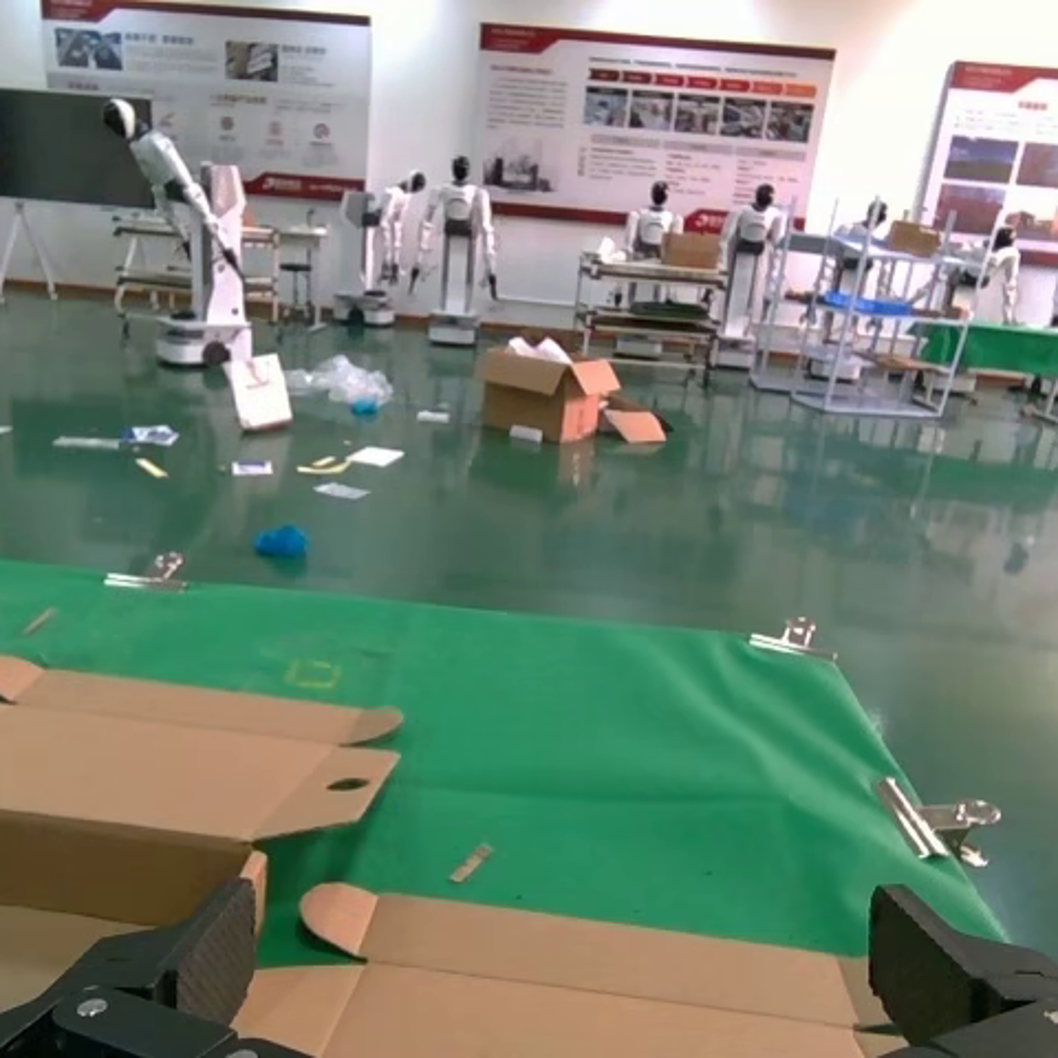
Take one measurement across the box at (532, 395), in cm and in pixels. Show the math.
True span ~ 58.0 cm
Edges: (487, 390), (598, 403)
Apparent span = sqrt((598 - 487)**2 + (403 - 390)**2) = 112 px
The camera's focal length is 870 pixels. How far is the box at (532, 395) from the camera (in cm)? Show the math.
Distance from the camera = focal length * true span / apparent span = 870 * 58.0 / 112 = 450.5 cm
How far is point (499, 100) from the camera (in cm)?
618.0
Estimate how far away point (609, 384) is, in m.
4.511
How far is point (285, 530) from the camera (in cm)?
277.2
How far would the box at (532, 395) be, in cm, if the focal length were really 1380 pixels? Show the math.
Distance from the camera = focal length * true span / apparent span = 1380 * 58.0 / 112 = 714.6 cm
